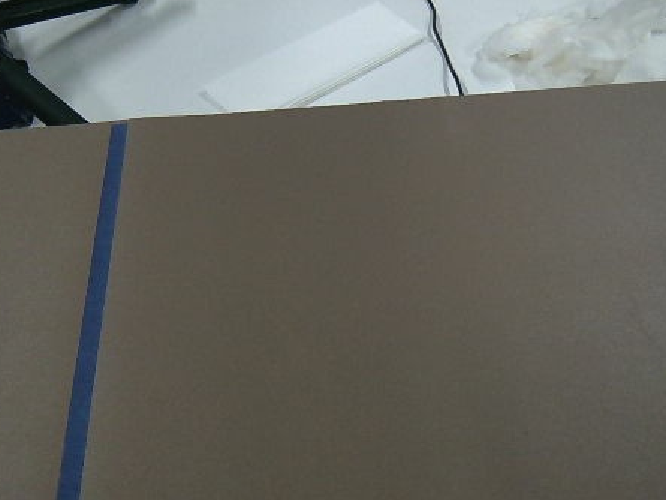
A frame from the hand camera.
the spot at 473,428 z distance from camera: 318 millimetres.
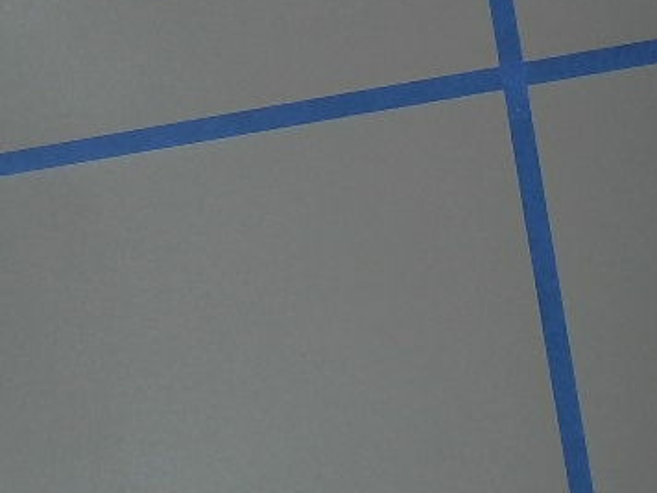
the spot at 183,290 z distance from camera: 384 millimetres.
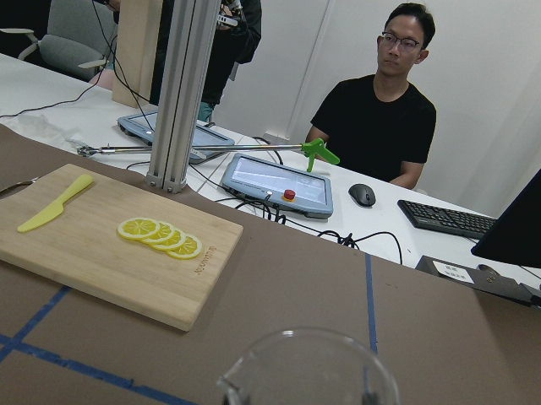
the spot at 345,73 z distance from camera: 2421 millimetres.
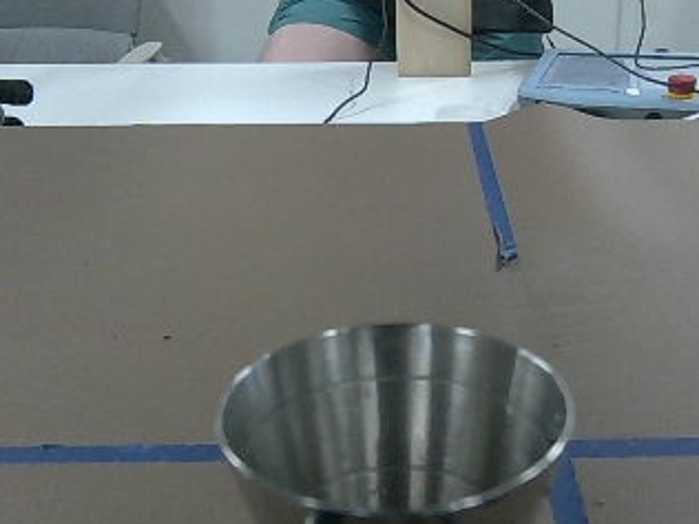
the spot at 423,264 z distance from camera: 483 millimetres.
